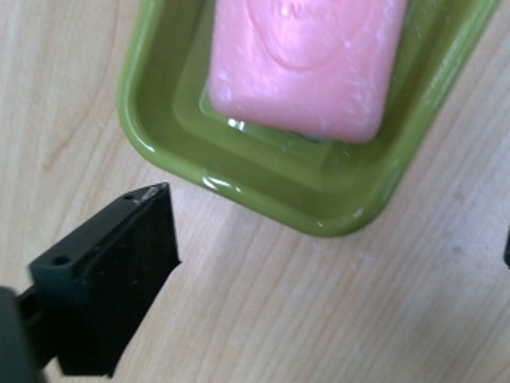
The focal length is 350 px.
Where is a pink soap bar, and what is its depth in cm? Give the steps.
Position in the image: (303, 55)
Endpoints: (213, 56), (389, 72)
Span in pixels = √((389 − 213)² + (72 − 56)²) = 177 px
Physical span ≈ 4.8 cm
Distance = focal length × physical span / span in pixels = 350 × 4.8 / 177 = 9.5 cm
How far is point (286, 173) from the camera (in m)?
0.13
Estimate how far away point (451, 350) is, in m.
0.16
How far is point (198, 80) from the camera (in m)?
0.13
